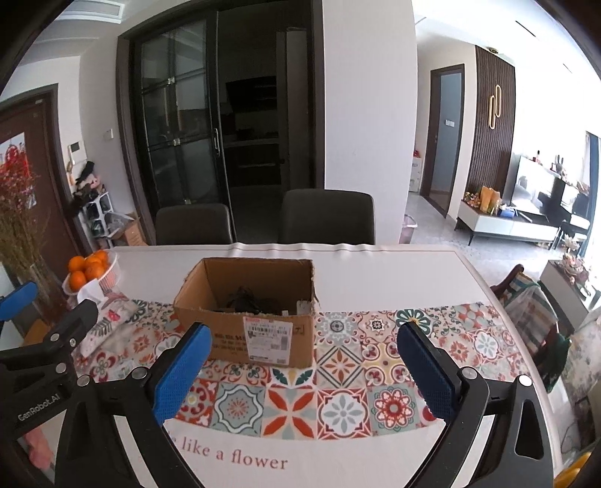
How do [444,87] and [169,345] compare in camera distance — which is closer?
[169,345]

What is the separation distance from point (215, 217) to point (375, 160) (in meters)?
1.090

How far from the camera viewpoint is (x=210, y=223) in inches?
31.98

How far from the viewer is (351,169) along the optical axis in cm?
141.4

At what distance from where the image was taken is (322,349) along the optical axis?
445mm

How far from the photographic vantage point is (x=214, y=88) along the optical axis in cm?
117.6

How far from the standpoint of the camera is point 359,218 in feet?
2.917

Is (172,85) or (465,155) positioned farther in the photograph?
(465,155)

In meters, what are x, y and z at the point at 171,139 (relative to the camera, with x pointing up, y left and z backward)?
(0.907, 1.010, -1.387)

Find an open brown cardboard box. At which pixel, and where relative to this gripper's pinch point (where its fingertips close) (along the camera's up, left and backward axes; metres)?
(248,318), offset (-0.053, 0.083, -0.199)

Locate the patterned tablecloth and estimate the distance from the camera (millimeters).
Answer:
(338, 393), 363 millimeters

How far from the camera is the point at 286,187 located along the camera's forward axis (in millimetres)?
1770

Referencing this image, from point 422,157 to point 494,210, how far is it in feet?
5.510

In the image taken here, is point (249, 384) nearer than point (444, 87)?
Yes

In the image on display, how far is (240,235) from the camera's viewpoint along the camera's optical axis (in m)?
2.259

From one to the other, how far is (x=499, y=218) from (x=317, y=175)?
212.9cm

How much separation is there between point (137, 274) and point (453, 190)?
3166 millimetres

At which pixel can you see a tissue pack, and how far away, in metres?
[109, 318], 0.428 metres

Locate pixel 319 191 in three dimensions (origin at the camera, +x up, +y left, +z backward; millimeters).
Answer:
(266, -62, -894)

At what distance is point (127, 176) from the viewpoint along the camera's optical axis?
1.408 m
